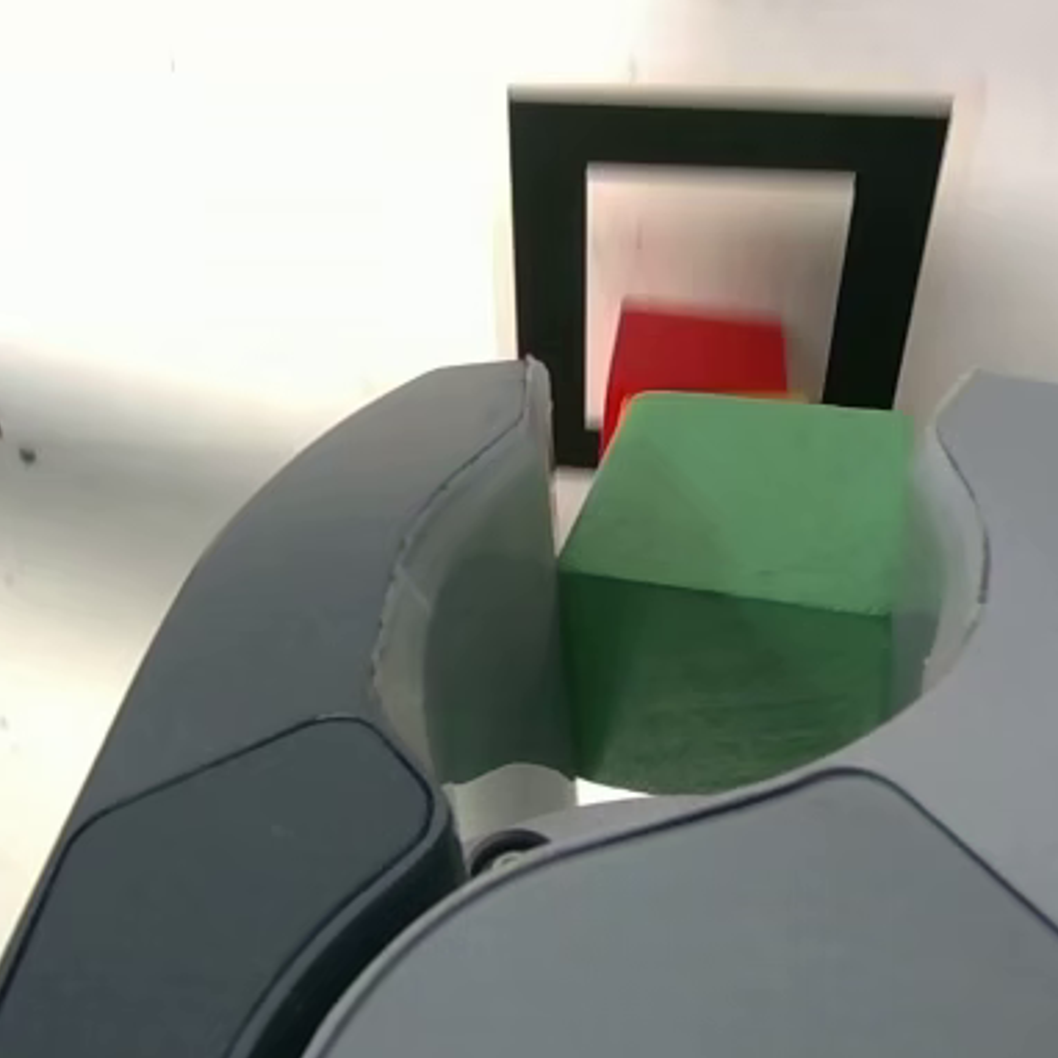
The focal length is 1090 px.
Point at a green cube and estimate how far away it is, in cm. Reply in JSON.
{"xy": [740, 596], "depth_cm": 11.1}
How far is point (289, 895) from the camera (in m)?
0.065
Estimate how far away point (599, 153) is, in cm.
24.8
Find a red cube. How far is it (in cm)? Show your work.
Pixel: (696, 347)
Edges: (607, 375), (783, 397)
Size in the image = sqrt((783 - 607)^2 + (397 - 375)^2) = 177 px
Physical size ≈ 4.0 cm
Distance from the camera = focal length * physical size / size in the image = 1090 * 4.0 / 177 = 24.6 cm
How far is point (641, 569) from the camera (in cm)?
11.5
